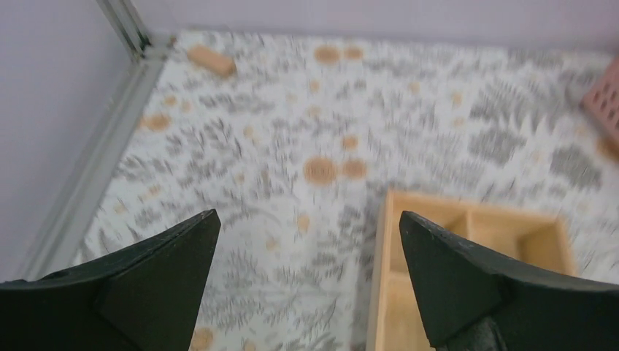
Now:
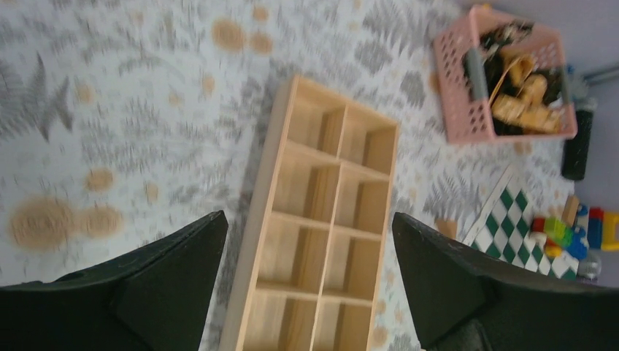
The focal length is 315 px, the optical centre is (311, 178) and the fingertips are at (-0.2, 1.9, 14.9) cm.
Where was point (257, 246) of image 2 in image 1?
out of view
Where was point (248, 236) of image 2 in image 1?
out of view
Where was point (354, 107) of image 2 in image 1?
[481, 212]
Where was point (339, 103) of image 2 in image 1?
[457, 211]
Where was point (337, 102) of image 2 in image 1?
[454, 210]
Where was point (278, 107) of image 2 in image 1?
[380, 231]
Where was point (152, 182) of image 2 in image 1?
[250, 340]
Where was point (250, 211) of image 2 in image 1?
out of view
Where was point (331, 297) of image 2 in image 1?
out of view
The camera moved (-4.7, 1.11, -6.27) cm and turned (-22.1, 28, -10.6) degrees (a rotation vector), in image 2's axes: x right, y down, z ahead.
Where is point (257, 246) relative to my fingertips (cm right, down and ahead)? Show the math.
Same point in image 1: out of view, so can't triangulate
Estimated depth ≈ 30.4 cm
Right of the camera = (x - centre x) * depth / focal length = (257 - 311) * 30.4 / 315 = -5.2 cm
Down from the camera = (y - centre y) * depth / focal length = (246 - 178) * 30.4 / 315 = 6.6 cm
From the fingertips = (right, down, depth) - fingertips = (-5.2, 6.6, 30.4) - (-0.2, 1.9, 14.9) = (-5.0, 4.7, 15.5) cm
Between the fingers? no
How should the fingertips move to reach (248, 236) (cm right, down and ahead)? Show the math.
Same point in image 1: out of view, so can't triangulate
Estimated depth ≈ 33.2 cm
Right of the camera = (x - centre x) * depth / focal length = (248 - 311) * 33.2 / 315 = -6.6 cm
Down from the camera = (y - centre y) * depth / focal length = (236 - 178) * 33.2 / 315 = 6.1 cm
From the fingertips = (right, down, depth) - fingertips = (-6.6, 6.1, 33.2) - (-0.2, 1.9, 14.9) = (-6.4, 4.2, 18.3) cm
Between the fingers? no
